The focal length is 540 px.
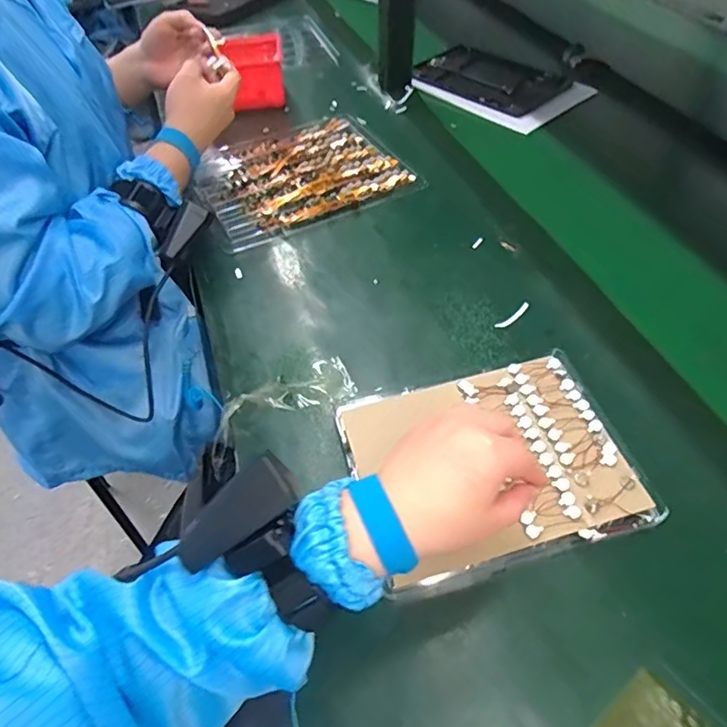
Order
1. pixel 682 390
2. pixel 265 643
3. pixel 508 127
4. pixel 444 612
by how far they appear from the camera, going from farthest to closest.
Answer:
pixel 508 127 → pixel 682 390 → pixel 444 612 → pixel 265 643

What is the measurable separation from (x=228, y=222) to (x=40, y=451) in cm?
39.5

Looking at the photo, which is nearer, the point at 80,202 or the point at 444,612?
the point at 444,612

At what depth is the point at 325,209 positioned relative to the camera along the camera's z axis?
67.3 centimetres

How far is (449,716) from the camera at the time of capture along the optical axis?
13.58 inches

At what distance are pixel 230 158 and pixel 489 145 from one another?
0.36m

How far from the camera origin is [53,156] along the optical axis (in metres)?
0.52

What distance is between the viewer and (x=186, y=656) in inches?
11.21

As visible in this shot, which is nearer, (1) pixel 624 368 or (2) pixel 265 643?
(2) pixel 265 643

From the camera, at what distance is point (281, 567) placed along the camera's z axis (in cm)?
29.5

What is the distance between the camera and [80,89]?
568 mm

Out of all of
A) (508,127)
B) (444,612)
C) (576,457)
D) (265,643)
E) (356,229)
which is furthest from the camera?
(508,127)

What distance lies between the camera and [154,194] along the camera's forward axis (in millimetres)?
577

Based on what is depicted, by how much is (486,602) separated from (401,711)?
0.09m

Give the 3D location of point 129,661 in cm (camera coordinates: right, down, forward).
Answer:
(-12.0, 15.3, 27.9)

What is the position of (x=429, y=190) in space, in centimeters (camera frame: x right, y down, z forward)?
(8.4, -22.0, 69.1)

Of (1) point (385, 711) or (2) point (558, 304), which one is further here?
(2) point (558, 304)

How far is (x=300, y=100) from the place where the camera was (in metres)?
1.15

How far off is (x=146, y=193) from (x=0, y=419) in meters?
0.35

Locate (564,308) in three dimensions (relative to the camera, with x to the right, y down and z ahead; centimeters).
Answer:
(19.9, -5.4, 53.9)

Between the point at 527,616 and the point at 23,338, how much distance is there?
0.53m

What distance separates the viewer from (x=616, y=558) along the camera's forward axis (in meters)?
0.39

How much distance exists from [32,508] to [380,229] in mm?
1203
